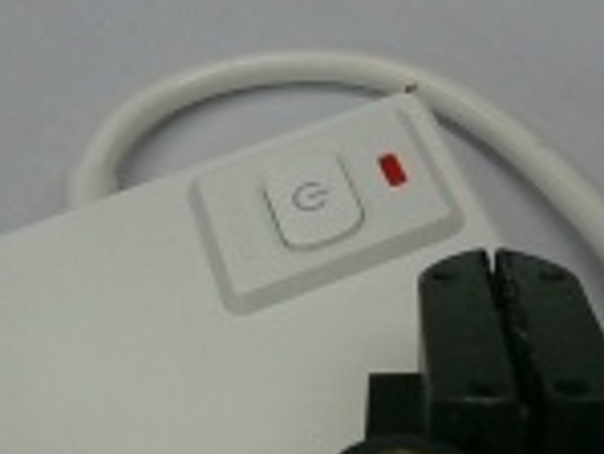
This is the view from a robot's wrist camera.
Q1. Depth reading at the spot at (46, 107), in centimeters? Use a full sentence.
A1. Relative to the camera, the spot at (46, 107) sits at a depth of 20.5cm.

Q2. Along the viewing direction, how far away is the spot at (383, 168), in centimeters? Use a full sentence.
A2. The depth of the spot at (383, 168) is 14.2cm.

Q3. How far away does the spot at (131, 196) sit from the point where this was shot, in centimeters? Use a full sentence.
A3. Seen from the camera, the spot at (131, 196) lies at a depth of 15.2cm.

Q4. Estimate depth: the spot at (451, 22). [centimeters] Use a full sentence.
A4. The camera sees the spot at (451, 22) at a depth of 19.8cm.

